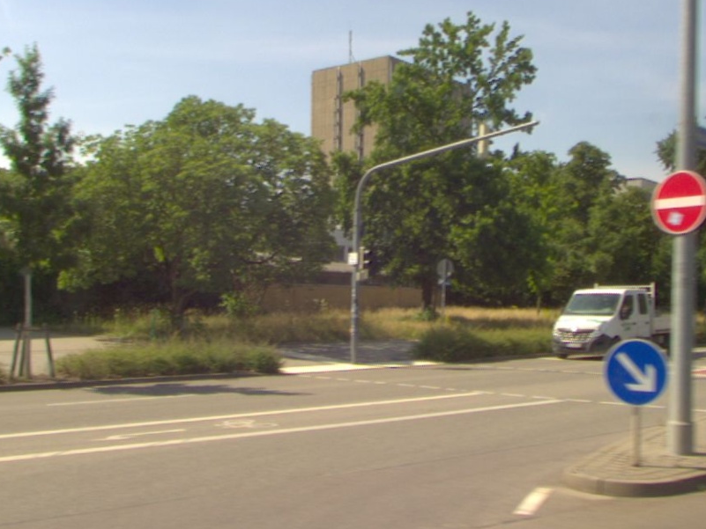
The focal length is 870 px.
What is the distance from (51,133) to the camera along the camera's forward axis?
18815 millimetres

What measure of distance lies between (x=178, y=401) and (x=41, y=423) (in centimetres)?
350

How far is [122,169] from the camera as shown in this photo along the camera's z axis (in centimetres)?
2726

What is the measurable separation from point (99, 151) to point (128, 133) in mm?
1380

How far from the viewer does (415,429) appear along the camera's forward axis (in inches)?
455

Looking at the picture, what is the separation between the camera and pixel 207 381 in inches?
763

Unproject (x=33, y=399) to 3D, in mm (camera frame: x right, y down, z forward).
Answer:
(-5774, 2340, 15249)

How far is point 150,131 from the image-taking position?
1130 inches

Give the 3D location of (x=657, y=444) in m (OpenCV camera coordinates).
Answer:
(3.29, 1.89, 9.46)

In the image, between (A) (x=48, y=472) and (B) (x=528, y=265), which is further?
(B) (x=528, y=265)

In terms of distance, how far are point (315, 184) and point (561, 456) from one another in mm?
19326

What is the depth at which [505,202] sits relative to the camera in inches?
1507

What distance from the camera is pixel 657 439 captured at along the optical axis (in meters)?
9.83

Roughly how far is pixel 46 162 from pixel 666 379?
14262mm

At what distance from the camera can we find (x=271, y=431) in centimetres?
1128

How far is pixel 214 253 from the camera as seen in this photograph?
2562 cm

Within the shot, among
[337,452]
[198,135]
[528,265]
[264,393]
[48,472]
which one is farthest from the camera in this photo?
[528,265]

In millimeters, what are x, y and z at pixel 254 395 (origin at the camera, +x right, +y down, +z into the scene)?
(-1879, 2387, 16138)

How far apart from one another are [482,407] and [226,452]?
20.1 ft

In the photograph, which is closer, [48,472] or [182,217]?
[48,472]

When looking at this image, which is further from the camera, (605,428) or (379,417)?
(379,417)

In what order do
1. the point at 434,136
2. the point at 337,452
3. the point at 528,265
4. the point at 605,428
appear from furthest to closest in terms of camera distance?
the point at 434,136, the point at 528,265, the point at 605,428, the point at 337,452

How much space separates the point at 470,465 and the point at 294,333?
73.8ft
